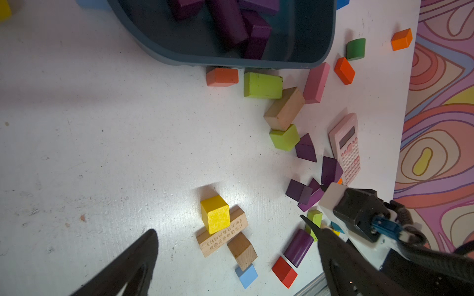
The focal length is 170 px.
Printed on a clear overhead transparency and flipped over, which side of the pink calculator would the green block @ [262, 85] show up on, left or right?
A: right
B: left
A: right
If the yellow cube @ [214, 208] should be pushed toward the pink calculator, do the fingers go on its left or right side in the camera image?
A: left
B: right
A: left
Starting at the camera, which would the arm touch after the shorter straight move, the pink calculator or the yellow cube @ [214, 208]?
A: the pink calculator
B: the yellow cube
B: the yellow cube
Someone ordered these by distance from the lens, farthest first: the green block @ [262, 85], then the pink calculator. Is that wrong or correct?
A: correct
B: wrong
B: wrong
